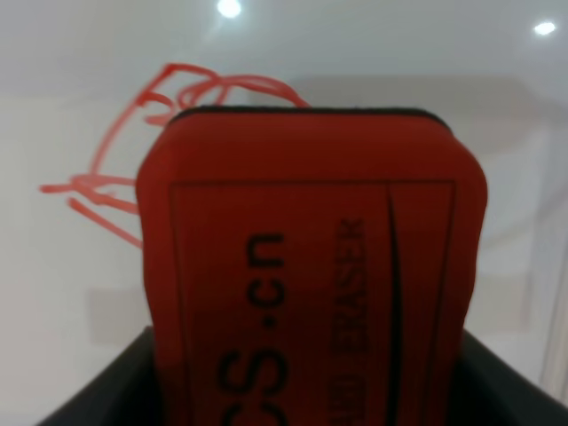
* **the scribble located at (108, 138) depth:** 20.7 centimeters
* **the surface at (496, 348) depth:** 23.5 centimeters
* **the eraser located at (310, 266) depth:** 9.2 centimeters
* **the surface at (216, 91) depth:** 20.5 centimeters
* **the surface at (381, 280) depth:** 9.3 centimeters
* **the surface at (337, 364) depth:** 9.8 centimeters
* **the surface at (272, 216) observed depth:** 9.0 centimeters
* **the surface at (130, 388) camera distance:** 9.1 centimeters
